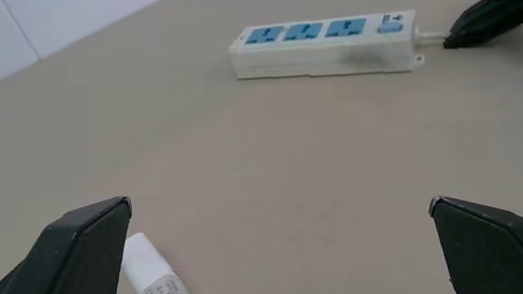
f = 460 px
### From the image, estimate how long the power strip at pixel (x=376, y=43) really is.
About 16.8 cm

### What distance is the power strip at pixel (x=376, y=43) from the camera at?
About 39.2 cm

